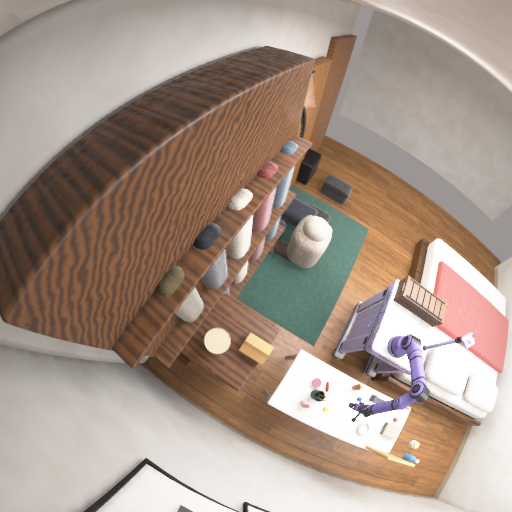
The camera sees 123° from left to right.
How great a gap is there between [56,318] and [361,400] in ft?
6.811

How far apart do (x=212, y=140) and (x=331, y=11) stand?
2.196 metres

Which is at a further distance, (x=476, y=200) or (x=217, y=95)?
(x=476, y=200)

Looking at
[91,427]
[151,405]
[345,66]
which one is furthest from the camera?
[345,66]

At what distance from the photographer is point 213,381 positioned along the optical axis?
2253 millimetres

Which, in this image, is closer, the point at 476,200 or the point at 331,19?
the point at 331,19

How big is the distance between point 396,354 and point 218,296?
4.689 ft

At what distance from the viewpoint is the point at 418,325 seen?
66.63 inches

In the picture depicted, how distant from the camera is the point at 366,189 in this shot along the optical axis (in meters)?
3.613

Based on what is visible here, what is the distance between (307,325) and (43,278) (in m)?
2.544

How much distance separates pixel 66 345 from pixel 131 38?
151.6cm

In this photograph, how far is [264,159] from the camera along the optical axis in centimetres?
125.3

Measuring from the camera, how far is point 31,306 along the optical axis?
15.11 inches

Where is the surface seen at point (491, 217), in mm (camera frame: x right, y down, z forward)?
(5860, -958, 3804)

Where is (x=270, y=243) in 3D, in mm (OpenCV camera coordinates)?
(144, -124, 2357)

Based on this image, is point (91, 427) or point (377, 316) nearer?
point (91, 427)

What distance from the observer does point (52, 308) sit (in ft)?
1.496

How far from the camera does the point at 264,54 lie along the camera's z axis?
929 mm

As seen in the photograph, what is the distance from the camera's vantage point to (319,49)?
169.0cm

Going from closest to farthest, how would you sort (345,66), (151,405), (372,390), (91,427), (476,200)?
(91,427) → (151,405) → (372,390) → (345,66) → (476,200)

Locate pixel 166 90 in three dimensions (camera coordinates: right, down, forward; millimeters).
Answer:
(-330, -611, 689)

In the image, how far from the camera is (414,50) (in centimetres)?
250.6

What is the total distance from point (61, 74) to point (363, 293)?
327.1cm
